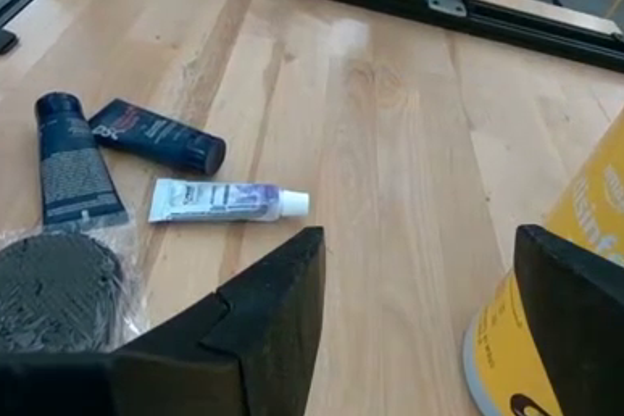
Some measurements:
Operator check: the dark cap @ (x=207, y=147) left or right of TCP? Left
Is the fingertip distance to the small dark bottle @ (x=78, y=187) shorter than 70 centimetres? Yes
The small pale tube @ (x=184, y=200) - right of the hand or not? No
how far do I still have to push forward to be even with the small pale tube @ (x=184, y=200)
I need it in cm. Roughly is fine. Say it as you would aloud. Twenty-one centimetres
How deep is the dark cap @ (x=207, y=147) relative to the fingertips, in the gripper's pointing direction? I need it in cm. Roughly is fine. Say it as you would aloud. Twenty-four centimetres
